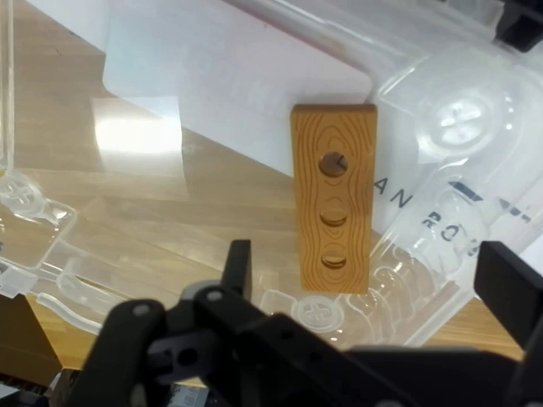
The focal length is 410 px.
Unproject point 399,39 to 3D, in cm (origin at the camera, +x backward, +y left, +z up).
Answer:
(-16.9, -5.3, 6.8)

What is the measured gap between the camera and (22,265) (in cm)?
26.4

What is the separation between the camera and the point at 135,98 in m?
0.212

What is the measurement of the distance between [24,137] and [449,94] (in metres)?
0.225

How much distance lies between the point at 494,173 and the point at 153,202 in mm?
190

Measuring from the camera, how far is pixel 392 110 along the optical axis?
18.9cm

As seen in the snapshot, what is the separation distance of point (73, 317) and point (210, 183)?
12.6 cm

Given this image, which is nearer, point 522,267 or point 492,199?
point 522,267

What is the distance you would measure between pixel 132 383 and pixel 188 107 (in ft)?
0.493

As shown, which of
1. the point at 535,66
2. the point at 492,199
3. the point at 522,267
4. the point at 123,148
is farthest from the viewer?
the point at 123,148

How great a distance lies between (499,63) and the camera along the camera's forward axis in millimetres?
169

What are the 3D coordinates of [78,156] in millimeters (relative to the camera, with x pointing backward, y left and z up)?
(-243, 111, 27)

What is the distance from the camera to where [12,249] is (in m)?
0.269

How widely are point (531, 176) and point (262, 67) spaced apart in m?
0.142

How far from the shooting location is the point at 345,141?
19.0 centimetres

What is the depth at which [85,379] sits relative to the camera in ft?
0.282

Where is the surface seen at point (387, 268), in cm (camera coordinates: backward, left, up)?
(-24.0, -6.8, -3.8)

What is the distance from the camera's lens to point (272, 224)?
0.814ft

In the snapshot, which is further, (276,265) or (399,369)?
(276,265)

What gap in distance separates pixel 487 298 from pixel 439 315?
6.5 centimetres

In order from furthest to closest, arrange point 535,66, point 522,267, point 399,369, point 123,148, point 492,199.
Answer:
point 123,148
point 492,199
point 535,66
point 522,267
point 399,369

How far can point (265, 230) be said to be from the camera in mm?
252

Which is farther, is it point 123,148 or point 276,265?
point 276,265
